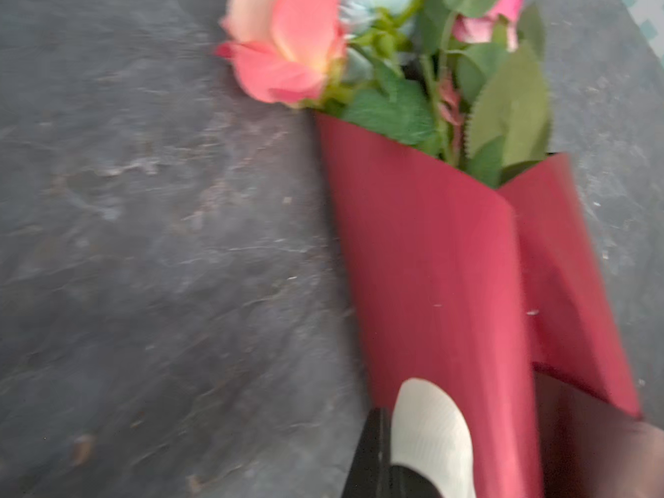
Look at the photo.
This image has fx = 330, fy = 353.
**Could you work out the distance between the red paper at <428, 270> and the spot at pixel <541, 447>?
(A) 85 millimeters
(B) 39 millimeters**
A

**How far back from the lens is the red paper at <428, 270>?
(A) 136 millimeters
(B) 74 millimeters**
A

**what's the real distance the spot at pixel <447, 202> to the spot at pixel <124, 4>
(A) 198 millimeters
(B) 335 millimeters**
A

